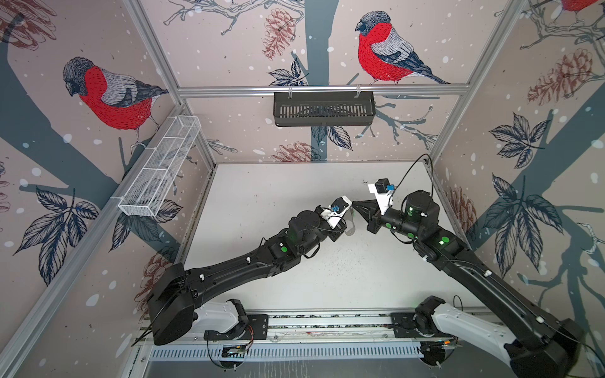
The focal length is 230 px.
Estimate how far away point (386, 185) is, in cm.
58.2
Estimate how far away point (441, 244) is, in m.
0.52
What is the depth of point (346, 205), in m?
0.58
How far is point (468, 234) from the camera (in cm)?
98.8
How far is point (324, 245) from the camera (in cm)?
94.1
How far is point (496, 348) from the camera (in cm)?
47.4
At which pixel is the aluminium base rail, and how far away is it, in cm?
(299, 336), 73.6 cm
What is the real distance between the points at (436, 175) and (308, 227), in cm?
99.6
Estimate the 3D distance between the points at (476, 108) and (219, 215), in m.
1.24
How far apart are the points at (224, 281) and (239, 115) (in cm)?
83.1
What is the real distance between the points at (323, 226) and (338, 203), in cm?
9.0
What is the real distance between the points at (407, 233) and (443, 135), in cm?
76.8
